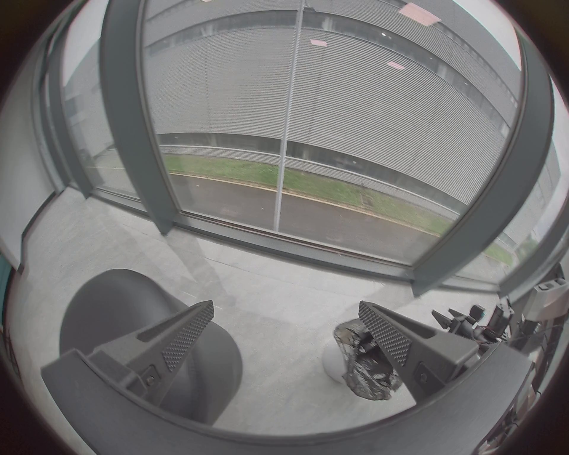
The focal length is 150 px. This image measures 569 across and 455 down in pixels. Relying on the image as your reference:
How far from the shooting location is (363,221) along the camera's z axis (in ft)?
1.861

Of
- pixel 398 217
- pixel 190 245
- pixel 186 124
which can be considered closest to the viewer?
pixel 186 124

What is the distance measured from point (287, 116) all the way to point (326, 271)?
0.629 meters

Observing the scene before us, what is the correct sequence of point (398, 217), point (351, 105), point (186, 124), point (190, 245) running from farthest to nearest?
1. point (190, 245)
2. point (398, 217)
3. point (186, 124)
4. point (351, 105)

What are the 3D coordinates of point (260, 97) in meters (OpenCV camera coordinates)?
(-0.065, -0.343, 0.325)

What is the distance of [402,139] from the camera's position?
32.5 centimetres

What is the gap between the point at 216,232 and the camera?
69.8 cm

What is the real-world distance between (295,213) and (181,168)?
506 mm

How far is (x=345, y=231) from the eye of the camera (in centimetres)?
62.4

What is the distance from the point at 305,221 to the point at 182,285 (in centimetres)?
58.5

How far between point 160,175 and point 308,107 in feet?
2.142

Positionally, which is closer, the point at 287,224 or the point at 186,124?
the point at 186,124

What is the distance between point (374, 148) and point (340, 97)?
169 mm

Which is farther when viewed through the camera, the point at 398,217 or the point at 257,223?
the point at 257,223

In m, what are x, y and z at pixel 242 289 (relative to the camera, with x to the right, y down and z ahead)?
(-0.173, 0.250, 0.590)

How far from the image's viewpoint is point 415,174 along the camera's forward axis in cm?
38.3

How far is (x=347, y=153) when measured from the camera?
0.399 metres

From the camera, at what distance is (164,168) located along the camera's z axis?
54.1 cm

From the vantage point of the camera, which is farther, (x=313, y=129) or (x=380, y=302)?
(x=380, y=302)

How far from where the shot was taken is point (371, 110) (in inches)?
11.70

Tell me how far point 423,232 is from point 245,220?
80.3 centimetres

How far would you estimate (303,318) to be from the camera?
0.545 metres

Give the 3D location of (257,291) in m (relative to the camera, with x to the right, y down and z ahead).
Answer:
(-0.114, 0.255, 0.596)
